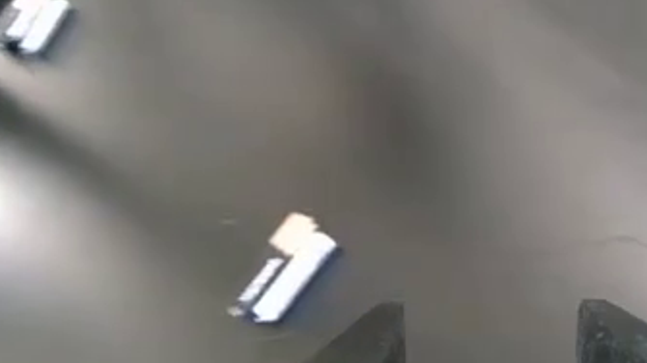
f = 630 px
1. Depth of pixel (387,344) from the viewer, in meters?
It's 0.086 m away.
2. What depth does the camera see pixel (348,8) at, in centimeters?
Pixel (348,8) sits about 34.8 cm away.
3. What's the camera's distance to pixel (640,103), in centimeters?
23.3 cm, roughly.
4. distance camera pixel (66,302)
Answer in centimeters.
The depth is 34.6 cm.
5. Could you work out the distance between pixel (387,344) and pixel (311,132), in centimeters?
About 23.6 cm, straight-line.
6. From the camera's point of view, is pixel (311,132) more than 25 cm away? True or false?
True
